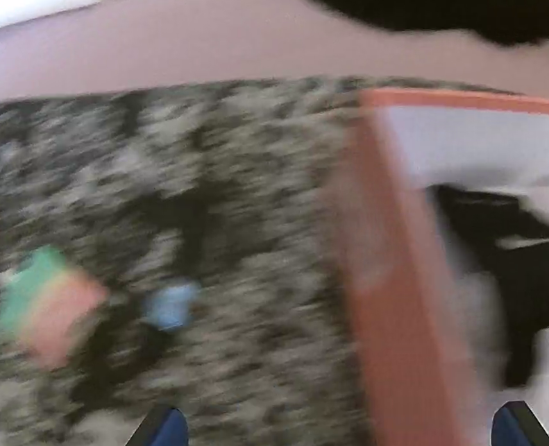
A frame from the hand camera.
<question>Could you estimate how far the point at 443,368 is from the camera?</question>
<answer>It's roughly 19.5 centimetres from the lens.</answer>
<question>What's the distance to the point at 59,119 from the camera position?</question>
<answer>I'd say 39.4 centimetres.</answer>
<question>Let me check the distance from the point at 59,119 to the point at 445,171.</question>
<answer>33.1 centimetres or so.</answer>
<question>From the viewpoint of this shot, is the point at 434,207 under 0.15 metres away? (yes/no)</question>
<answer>no</answer>
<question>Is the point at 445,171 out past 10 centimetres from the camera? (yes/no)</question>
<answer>yes</answer>
